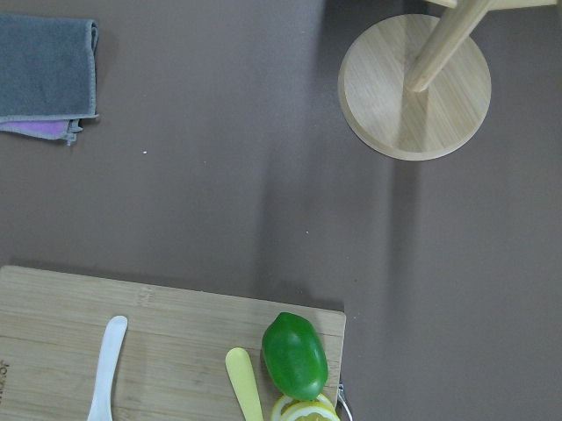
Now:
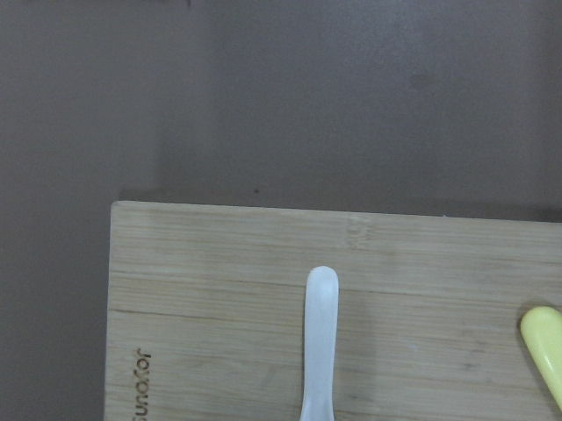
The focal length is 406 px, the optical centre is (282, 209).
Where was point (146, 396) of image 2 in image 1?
[1, 392]
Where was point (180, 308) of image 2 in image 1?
[32, 335]
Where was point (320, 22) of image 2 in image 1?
[144, 172]
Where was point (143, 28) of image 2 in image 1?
[42, 162]
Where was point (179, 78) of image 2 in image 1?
[58, 194]
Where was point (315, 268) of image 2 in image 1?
[115, 316]
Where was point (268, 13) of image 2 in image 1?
[116, 163]
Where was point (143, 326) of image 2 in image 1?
[7, 346]
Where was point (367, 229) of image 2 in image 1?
[150, 295]
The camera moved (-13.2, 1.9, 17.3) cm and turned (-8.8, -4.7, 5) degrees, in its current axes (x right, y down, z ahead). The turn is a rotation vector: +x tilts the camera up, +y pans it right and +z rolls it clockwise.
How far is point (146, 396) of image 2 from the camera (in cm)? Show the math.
Same point in image 1: (1, 392)
Lens distortion: small
Corrected for the turn = (1, 392) rotated by (8.8, 4.7, -5) degrees = (74, 334)
Shift in x = 74 - 146 = -72 px
Pixels from centre = 74 - 282 = -208 px
Depth = (focal length * move right - pixels from centre * move ahead) / shift = (406 * (-13.2) - (-208) * 17.3) / (-72) = (-5359.2 - (-3598.4)) / (-72) = -1760.8 / (-72) = 24.5 cm
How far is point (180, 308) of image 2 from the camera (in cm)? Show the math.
Same point in image 1: (32, 335)
Lens distortion: small
Corrected for the turn = (32, 335) rotated by (8.8, 4.7, -5) degrees = (92, 283)
Shift in x = 92 - 180 = -88 px
Pixels from centre = 92 - 282 = -190 px
Depth = (focal length * move right - pixels from centre * move ahead) / shift = (406 * (-13.2) - (-190) * 17.3) / (-88) = (-5359.2 - (-3287)) / (-88) = -2072.2 / (-88) = 23.5 cm
